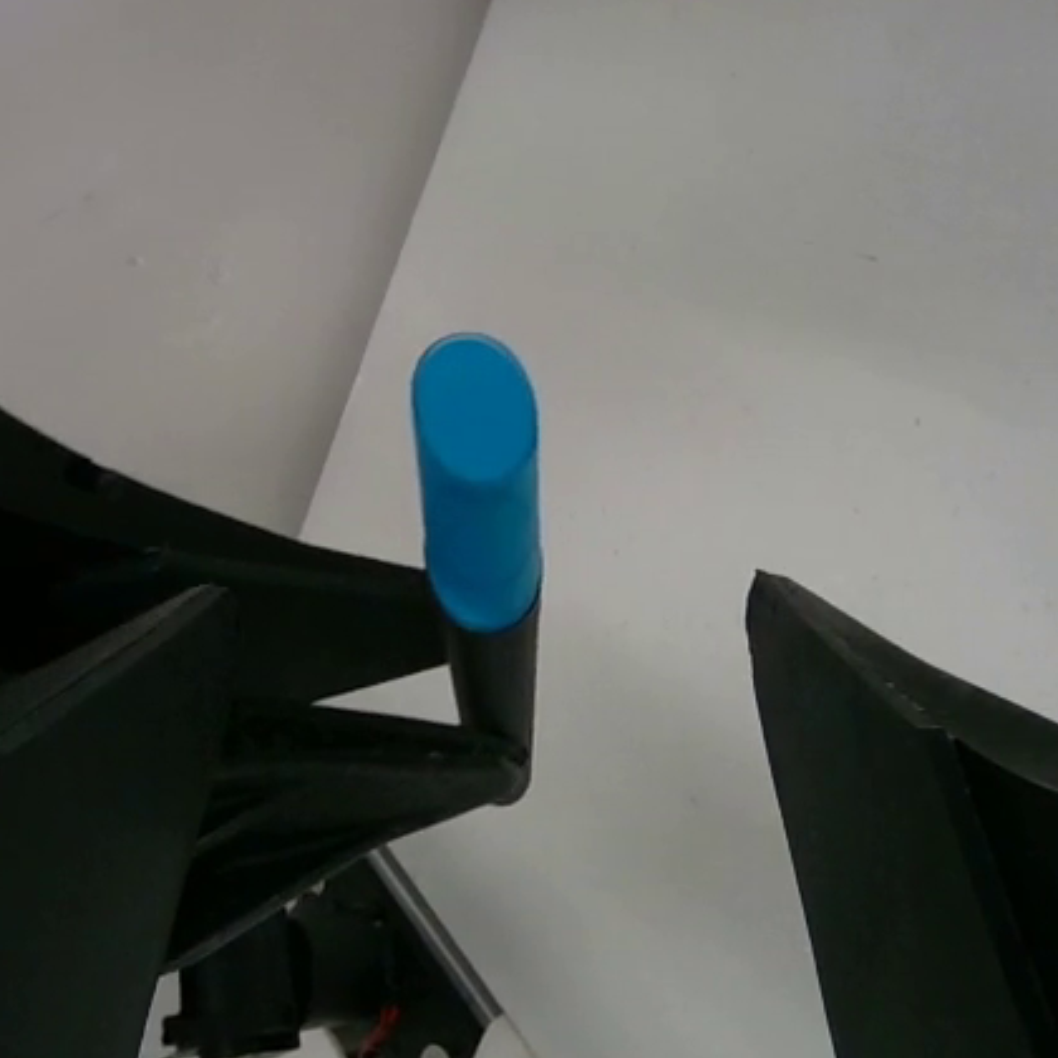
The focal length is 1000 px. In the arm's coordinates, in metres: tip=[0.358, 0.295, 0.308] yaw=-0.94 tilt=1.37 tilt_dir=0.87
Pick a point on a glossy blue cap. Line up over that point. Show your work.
Glossy blue cap: at (474, 404)
Where the gripper would land: (491, 601)
Offset right in the image ≈ 0.024 m
Offset up in the image ≈ 0.017 m
Image right, in the arm's axes = (cos(yaw), sin(yaw)) = (cos(-0.94), sin(-0.94)) = (0.590, -0.808)
Image up, in the arm's axes = (-sin(yaw), cos(yaw)) = (0.808, 0.590)
Move = offset right × image right + offset up × image up = 0.024 × (0.590, -0.808) + 0.017 × (0.808, 0.590) = (0.028, -0.009) m
Goal = tip + move = (0.358, 0.295) + (0.028, -0.009) = (0.386, 0.286) m
Distance to move = √(0.028² + (-0.009)²) = 0.029 m
Already lined up (within 0.02 m)? 0.029 ≥ 0.02, so no
